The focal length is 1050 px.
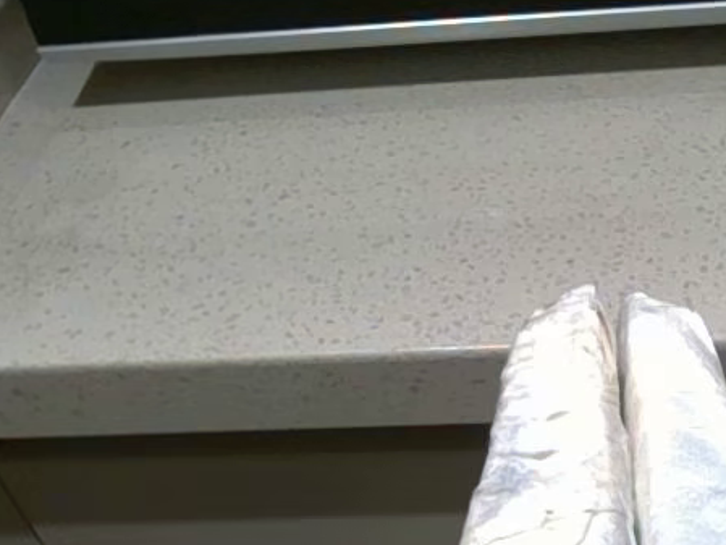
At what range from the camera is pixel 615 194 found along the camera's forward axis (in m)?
0.436

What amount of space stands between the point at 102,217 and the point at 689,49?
287 millimetres

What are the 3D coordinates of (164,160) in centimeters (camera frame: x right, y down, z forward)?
(-9.0, -5.0, 51.3)

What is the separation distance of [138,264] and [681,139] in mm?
238

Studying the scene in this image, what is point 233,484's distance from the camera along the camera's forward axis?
462 millimetres

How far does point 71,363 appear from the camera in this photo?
412mm

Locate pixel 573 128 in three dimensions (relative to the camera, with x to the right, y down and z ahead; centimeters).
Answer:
(9.6, -6.5, 48.0)

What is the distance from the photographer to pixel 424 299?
0.405 m

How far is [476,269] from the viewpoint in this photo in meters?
0.414

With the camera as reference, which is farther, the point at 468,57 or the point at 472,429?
the point at 468,57

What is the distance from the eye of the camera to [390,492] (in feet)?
1.472

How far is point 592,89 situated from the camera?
501mm

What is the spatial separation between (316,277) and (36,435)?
12.8 centimetres

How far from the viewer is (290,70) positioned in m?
0.562

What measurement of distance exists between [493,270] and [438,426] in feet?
0.216

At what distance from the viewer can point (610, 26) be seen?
0.490 meters

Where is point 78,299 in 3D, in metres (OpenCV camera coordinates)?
(-0.112, 0.013, 0.441)

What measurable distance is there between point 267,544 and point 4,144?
0.762 ft

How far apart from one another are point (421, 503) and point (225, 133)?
0.658 ft
